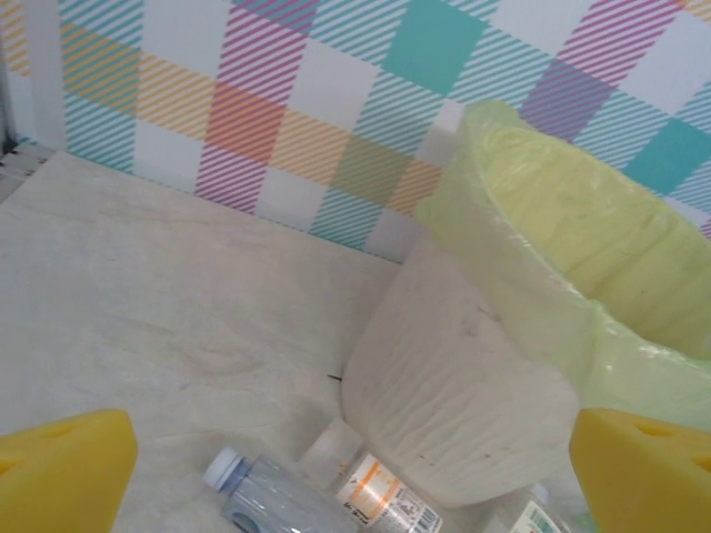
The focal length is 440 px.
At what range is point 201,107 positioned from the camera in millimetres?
539

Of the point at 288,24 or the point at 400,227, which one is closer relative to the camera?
the point at 288,24

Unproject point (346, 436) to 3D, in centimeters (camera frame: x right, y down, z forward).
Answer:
(-0.3, 15.4, 39.7)

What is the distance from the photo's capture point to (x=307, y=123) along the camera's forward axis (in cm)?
55.0

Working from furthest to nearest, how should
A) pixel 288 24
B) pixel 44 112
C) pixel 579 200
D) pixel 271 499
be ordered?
pixel 44 112 > pixel 288 24 > pixel 579 200 > pixel 271 499

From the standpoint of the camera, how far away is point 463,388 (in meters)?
0.312

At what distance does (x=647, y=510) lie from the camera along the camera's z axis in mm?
72

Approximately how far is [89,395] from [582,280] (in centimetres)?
49.9

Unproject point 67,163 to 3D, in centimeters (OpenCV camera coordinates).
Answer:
(-36.4, -13.5, 55.8)

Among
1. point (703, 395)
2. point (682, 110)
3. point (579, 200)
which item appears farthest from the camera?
point (682, 110)

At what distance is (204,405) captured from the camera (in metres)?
0.419

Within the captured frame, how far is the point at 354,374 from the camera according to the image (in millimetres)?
456

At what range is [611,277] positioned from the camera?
0.445m

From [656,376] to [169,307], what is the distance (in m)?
0.436

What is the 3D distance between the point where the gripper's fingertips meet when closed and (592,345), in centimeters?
19.4

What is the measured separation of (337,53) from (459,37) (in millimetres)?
136

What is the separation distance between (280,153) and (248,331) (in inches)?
9.45

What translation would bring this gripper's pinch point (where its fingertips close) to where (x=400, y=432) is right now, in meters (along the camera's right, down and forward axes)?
(0.044, 0.110, 0.290)

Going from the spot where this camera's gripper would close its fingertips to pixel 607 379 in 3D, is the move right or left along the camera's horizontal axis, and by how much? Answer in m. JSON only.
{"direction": "right", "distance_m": 0.142}

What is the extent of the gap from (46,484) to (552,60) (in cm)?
56.8

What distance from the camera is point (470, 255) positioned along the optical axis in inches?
11.07

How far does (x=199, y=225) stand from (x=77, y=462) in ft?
1.737

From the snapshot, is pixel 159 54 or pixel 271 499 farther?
pixel 159 54

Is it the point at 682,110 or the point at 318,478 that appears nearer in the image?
the point at 318,478

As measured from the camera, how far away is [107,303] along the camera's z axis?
0.451 m

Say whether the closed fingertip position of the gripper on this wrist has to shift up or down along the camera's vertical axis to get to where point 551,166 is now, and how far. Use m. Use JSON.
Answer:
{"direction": "up", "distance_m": 0.135}

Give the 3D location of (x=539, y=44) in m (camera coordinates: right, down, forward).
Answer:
(0.209, -0.246, 0.475)
